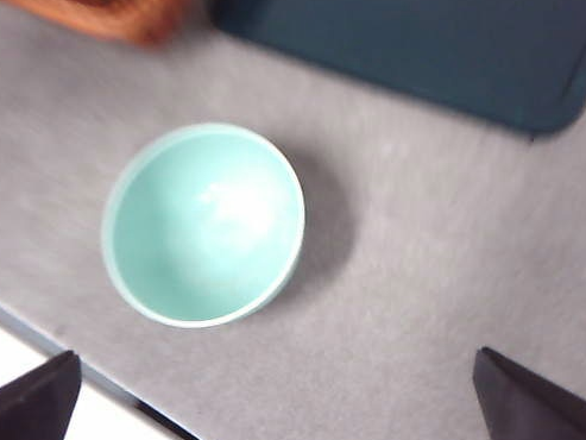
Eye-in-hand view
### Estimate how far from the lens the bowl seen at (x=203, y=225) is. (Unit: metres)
0.352 metres

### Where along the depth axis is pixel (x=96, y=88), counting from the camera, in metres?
0.419 metres

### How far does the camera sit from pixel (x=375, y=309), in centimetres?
32.1 centimetres

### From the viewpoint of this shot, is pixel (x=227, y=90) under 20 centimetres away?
no

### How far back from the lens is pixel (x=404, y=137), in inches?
13.9 inches

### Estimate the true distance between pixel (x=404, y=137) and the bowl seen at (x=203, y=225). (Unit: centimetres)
14.3 centimetres

